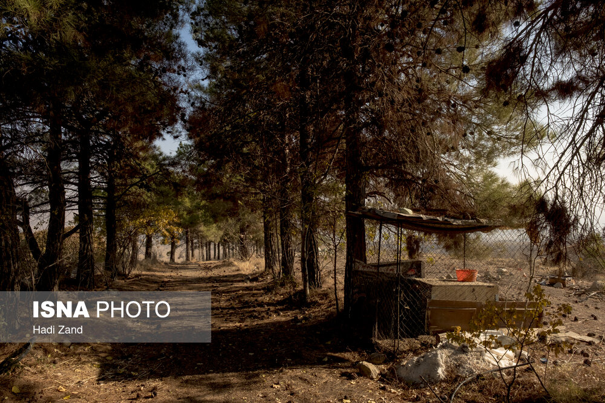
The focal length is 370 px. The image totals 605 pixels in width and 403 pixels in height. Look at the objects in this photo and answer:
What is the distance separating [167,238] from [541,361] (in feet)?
61.2

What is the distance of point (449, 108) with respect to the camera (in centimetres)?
639

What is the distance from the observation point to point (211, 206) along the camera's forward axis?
66.2 feet

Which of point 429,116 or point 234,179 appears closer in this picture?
point 429,116

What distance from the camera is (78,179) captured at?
952cm

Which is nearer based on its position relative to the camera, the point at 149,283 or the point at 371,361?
the point at 371,361

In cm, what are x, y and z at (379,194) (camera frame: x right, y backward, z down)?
(155, -745, -15)

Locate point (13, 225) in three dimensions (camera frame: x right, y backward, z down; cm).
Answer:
(-402, -510, 33)

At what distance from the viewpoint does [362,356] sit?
207 inches

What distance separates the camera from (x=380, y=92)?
18.5ft

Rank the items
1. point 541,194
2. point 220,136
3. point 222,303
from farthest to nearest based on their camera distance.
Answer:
1. point 222,303
2. point 220,136
3. point 541,194

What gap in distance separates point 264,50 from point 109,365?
6.31 metres

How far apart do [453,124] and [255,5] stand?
16.7 ft

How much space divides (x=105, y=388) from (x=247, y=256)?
12.5m

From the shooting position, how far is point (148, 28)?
25.6 feet

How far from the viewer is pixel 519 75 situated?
3.61 meters

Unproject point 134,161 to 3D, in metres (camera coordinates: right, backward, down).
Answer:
(-4.70, -10.27, -1.12)

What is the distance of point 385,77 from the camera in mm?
5758

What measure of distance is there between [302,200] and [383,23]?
142 inches

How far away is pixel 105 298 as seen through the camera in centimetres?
869

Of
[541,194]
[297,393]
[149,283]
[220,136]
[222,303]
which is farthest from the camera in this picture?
[149,283]

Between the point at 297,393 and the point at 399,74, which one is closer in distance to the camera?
the point at 297,393

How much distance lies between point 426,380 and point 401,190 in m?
3.92
